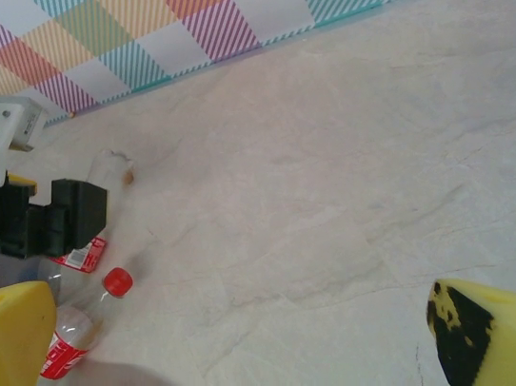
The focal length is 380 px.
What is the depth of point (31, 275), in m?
0.496
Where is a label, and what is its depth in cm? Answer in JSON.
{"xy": [62, 357], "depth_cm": 39.6}
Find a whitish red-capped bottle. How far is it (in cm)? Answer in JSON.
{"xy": [83, 317], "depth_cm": 43.3}
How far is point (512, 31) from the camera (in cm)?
36.6
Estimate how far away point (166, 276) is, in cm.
43.5
